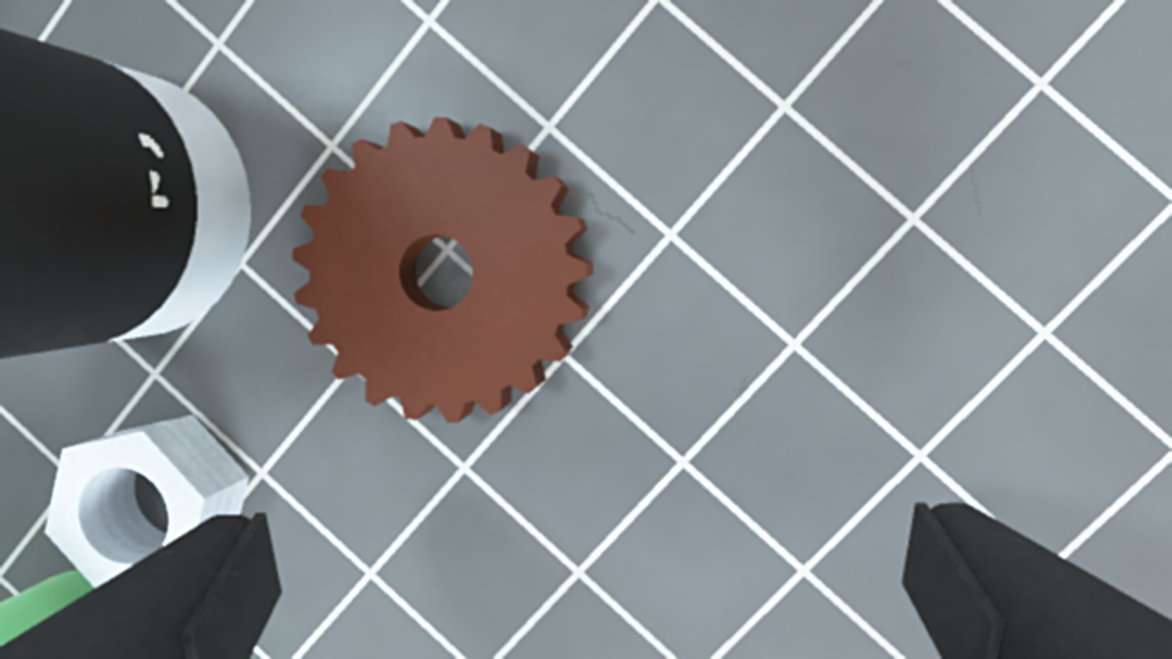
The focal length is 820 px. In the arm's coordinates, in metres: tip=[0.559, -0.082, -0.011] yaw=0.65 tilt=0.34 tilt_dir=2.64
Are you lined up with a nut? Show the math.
Nut: at (108, 502)
Going straight down, the gripper lands at: (614, 484)
Gap right in the image ≈ -0.088 m
Gap up in the image ≈ -0.003 m
Image right, in the arm's axes = (cos(yaw), sin(yaw)) = (cos(0.65), sin(0.65)) = (0.796, 0.605)
Image up, in the arm's axes = (-sin(yaw), cos(yaw)) = (-0.605, 0.796)
Move = gap right * image right + gap up * image up = -0.088 * (0.796, 0.605) + (-0.003) * (-0.605, 0.796) = (-0.068, -0.056) m
Target = tip + move = (0.559, -0.082) + (-0.068, -0.056) = (0.491, -0.138) m
Length of the move = sqrt((-0.068)^2 + (-0.056)^2) = 0.088 m
Lined up (within 0.02 m)? 0.088 >= 0.02, so no
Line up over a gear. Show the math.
Gear: at (390, 242)
Going straight down, the gripper lands at: (614, 484)
Gap right in the image ≈ -0.035 m
Gap up in the image ≈ 0.040 m
Image right, in the arm's axes = (cos(yaw), sin(yaw)) = (cos(0.65), sin(0.65)) = (0.796, 0.605)
Image up, in the arm's axes = (-sin(yaw), cos(yaw)) = (-0.605, 0.796)
Move = gap right * image right + gap up * image up = -0.035 * (0.796, 0.605) + 0.040 * (-0.605, 0.796) = (-0.052, 0.011) m
Target = tip + move = (0.559, -0.082) + (-0.052, 0.011) = (0.507, -0.071) m
Length of the move = sqrt((-0.052)^2 + 0.011^2) = 0.053 m
Lined up before the move (within 0.02 m)? 0.053 >= 0.02, so no
